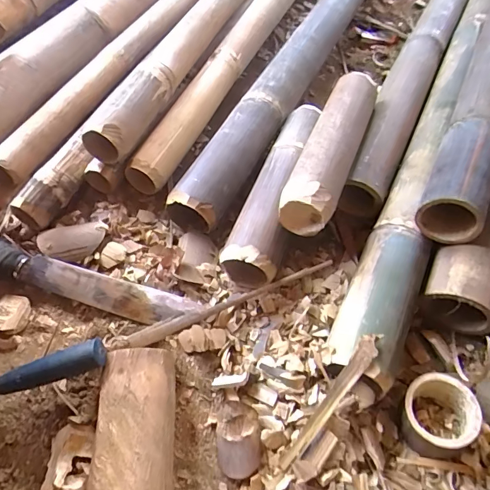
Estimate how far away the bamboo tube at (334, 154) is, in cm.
49.3
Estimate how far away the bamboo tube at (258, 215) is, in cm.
50.8
